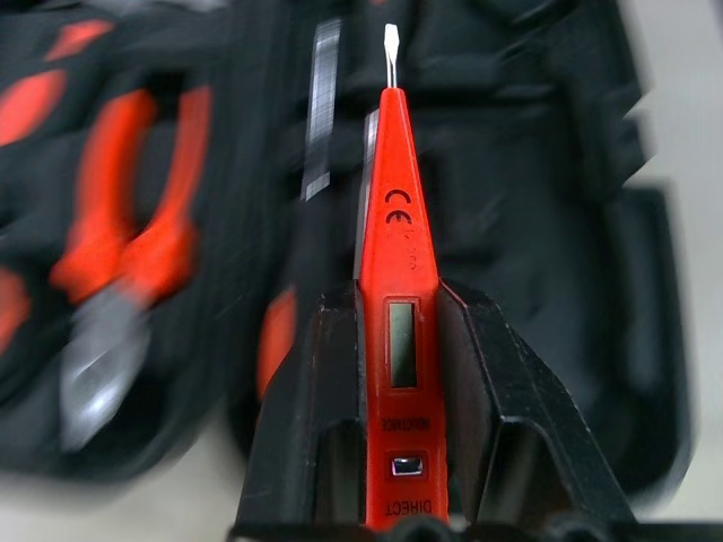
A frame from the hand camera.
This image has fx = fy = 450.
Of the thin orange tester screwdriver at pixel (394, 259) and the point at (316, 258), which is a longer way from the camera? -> the point at (316, 258)
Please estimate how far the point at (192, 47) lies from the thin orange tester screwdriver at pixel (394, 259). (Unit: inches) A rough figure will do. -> 6 inches
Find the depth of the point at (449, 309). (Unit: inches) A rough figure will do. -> 3 inches
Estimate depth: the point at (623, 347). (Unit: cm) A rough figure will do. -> 14 centimeters
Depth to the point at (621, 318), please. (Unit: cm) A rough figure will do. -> 14 centimeters
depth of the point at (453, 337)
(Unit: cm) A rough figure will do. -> 8 centimeters
